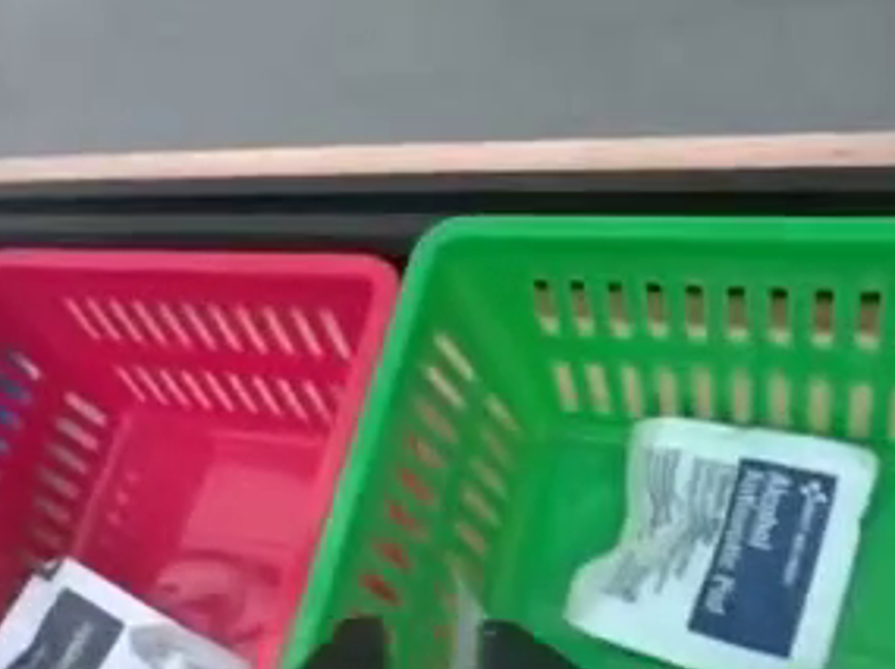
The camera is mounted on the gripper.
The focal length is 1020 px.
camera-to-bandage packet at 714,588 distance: 8 inches
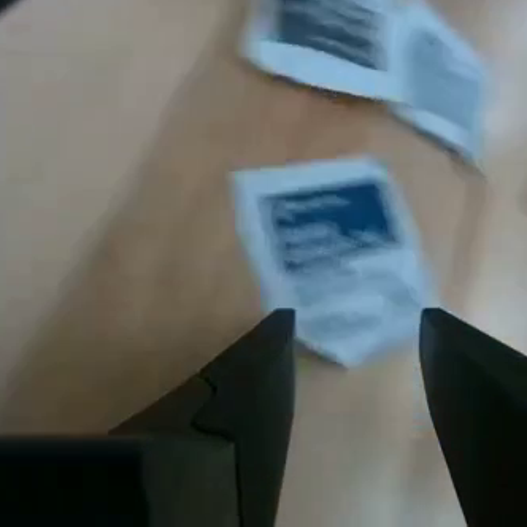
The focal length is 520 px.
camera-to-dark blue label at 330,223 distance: 5 inches
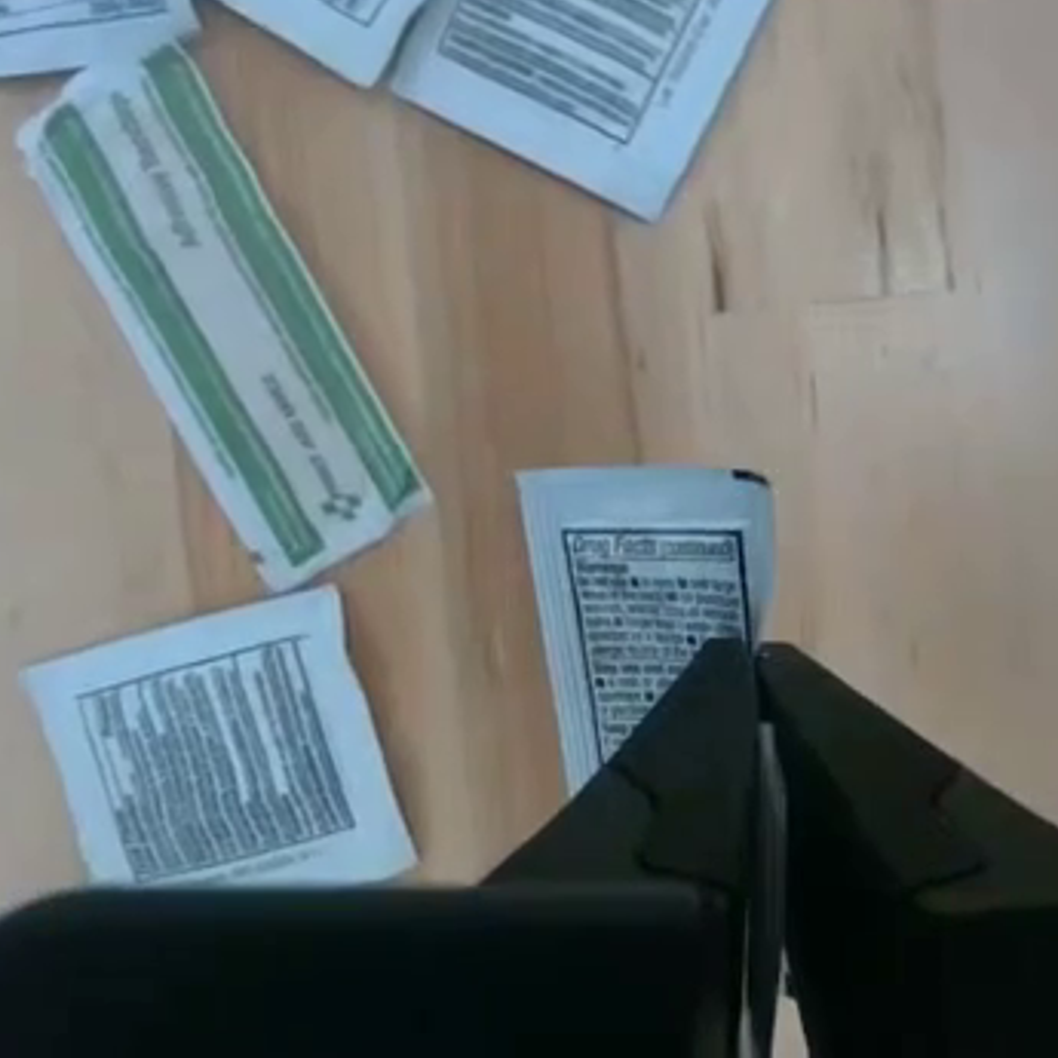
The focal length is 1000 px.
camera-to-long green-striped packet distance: 6 inches
